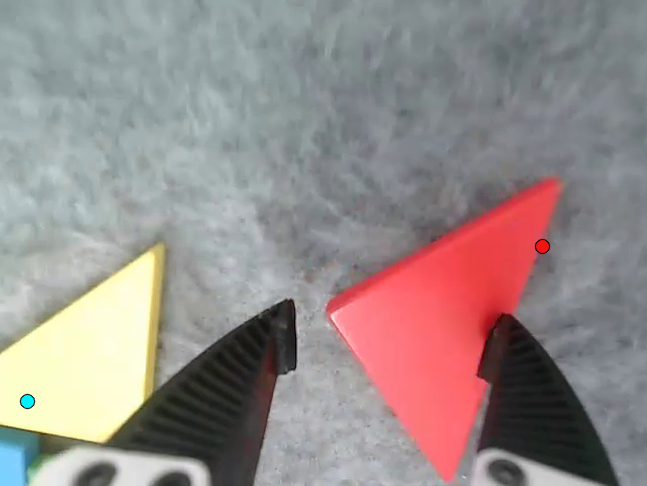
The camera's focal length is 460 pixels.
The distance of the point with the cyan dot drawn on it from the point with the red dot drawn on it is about 16.9 centimetres.
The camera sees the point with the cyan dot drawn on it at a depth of 15.2 centimetres.
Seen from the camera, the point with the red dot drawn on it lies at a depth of 13.1 centimetres.
